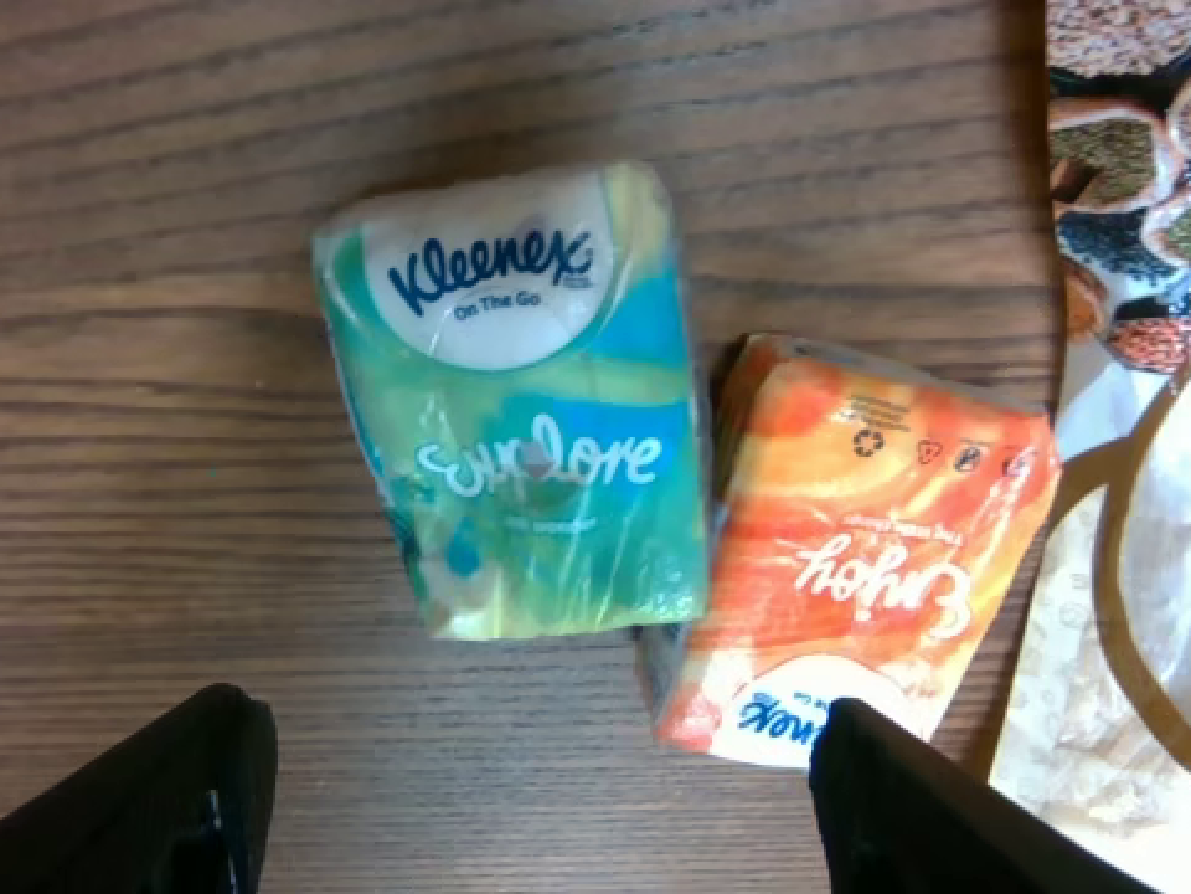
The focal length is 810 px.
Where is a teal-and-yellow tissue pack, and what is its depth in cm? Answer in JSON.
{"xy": [497, 281], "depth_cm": 11.6}
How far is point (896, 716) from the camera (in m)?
0.143
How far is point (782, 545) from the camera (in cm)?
13.2
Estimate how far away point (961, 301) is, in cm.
14.4
